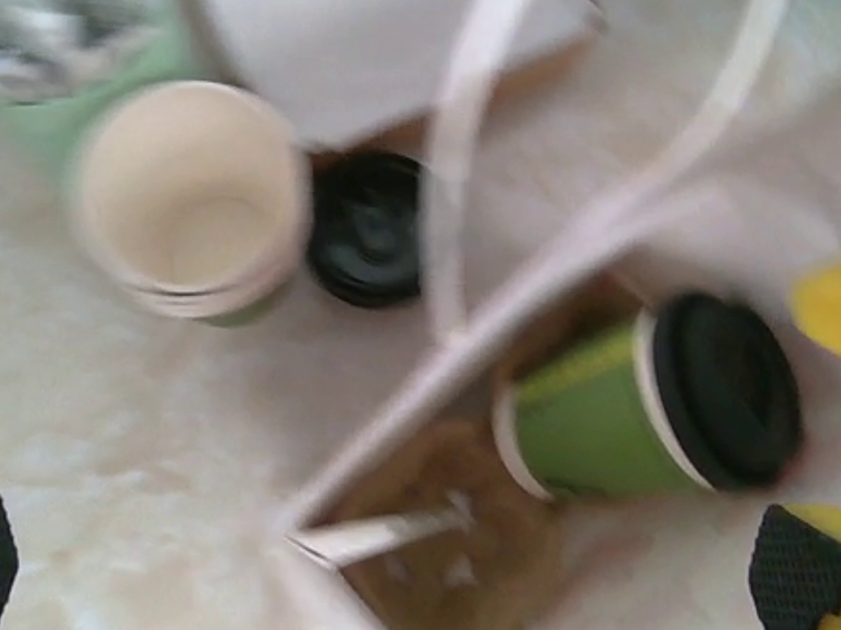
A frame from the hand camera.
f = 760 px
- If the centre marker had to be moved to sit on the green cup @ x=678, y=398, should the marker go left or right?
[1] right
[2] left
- [1] right
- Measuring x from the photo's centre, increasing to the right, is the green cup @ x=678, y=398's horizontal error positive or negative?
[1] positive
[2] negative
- [1] positive
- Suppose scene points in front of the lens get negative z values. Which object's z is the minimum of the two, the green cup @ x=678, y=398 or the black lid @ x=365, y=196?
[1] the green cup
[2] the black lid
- [2] the black lid
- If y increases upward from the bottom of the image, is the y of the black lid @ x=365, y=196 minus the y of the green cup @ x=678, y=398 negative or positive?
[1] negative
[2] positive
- [2] positive
